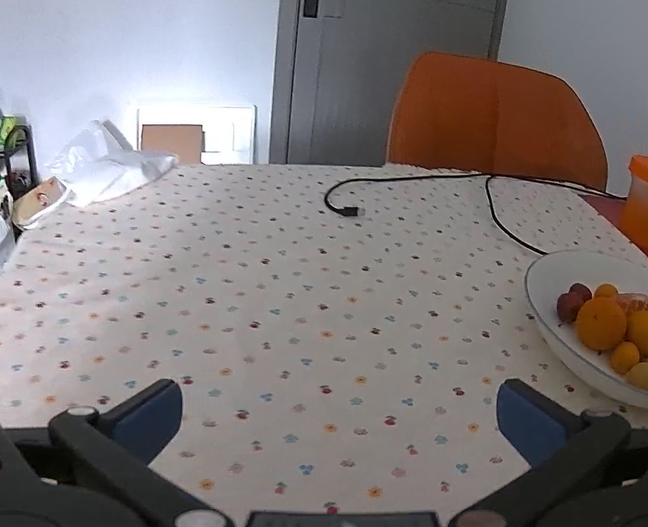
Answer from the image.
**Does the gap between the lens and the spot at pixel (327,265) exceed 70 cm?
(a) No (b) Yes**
(a)

